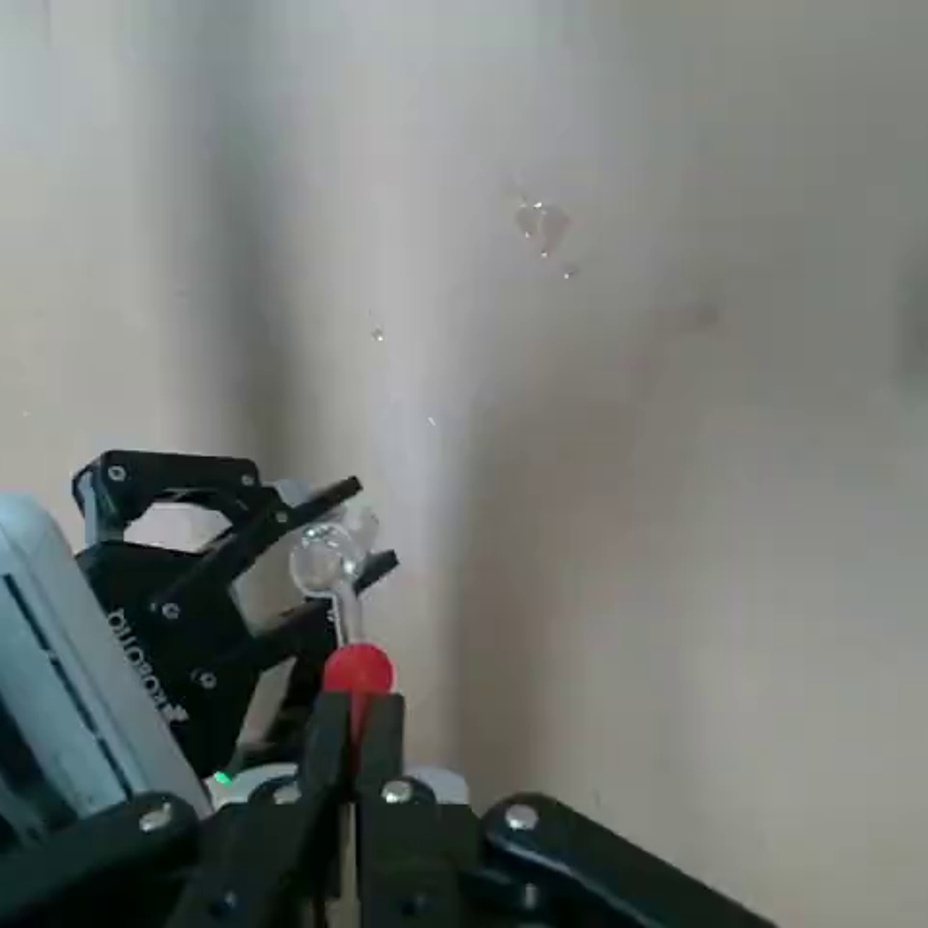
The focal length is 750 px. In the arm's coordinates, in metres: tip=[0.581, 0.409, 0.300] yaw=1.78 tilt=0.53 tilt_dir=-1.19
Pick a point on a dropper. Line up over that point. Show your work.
Dropper: at (358, 669)
Going straight down, the gripper lands at: (662, 471)
Gap right in the picture ≈ -0.006 m
Gap up in the picture ≈ 0.009 m (measured parallel to the ground, though from here the point appears below the landing spot)
Picture right, in the arm's axes = (cos(yaw), sin(yaw)) = (cos(1.78), sin(1.78)) = (-0.208, 0.978)
Picture up, in the arm's axes = (-sin(yaw), cos(yaw)) = (-0.978, -0.208)
Move = gap right × picture right + gap up × picture up = -0.006 × (-0.208, 0.978) + 0.009 × (-0.978, -0.208) = (-0.008, -0.008) m
Target = tip + move = (0.581, 0.409) + (-0.008, -0.008) = (0.573, 0.401) m
Distance to move = √((-0.008)² + (-0.008)²) = 0.011 m
Lined up already (within 0.02 m)? 0.011 < 0.02, so yes
